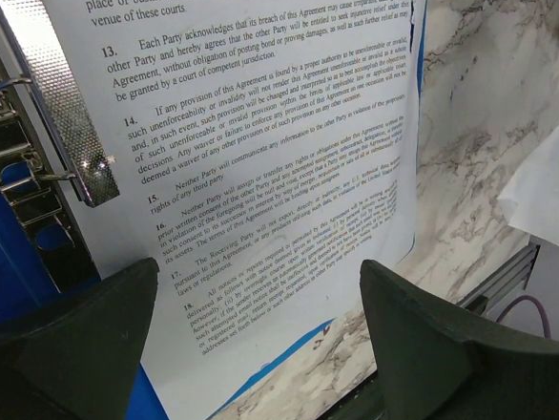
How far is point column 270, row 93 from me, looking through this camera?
0.161 m.
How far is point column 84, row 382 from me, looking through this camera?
0.090 m.
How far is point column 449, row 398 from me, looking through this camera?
0.074 m.
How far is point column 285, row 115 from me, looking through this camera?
0.171 m.
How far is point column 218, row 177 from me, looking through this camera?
0.157 m.
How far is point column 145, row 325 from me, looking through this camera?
0.133 m.
